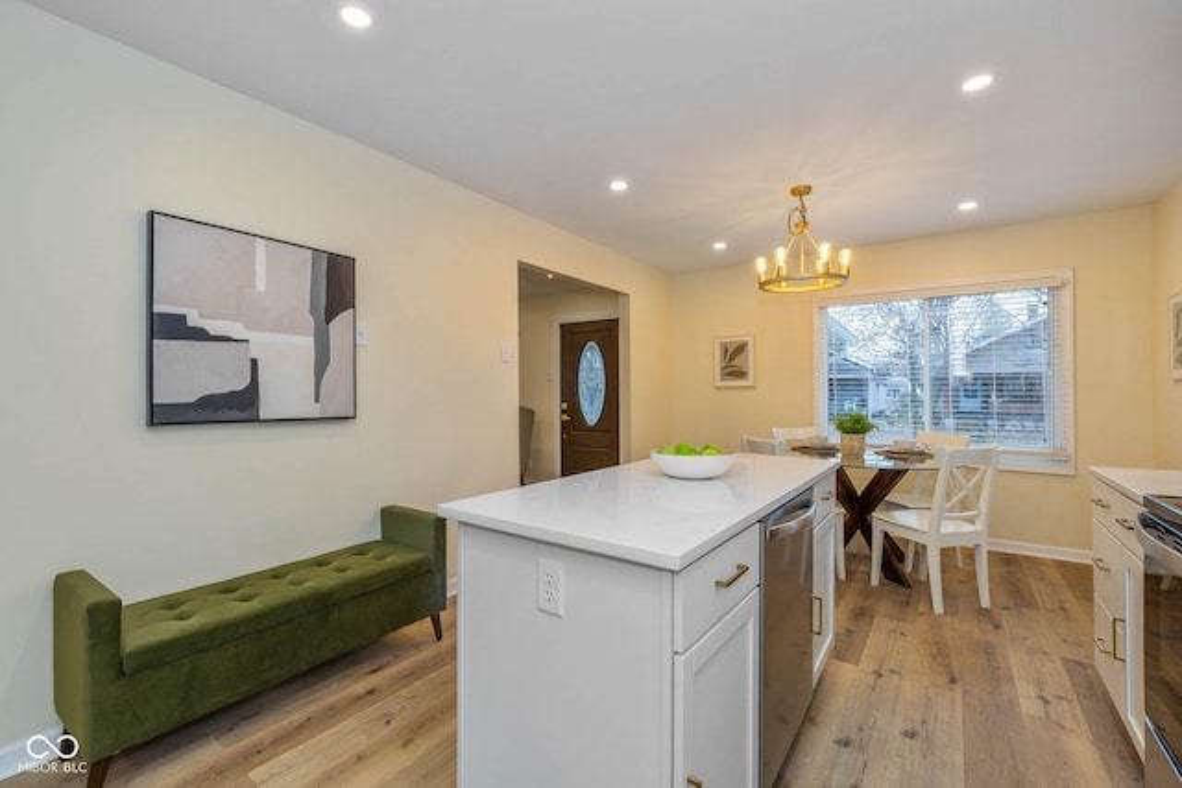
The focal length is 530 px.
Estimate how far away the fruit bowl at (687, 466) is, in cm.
185.6
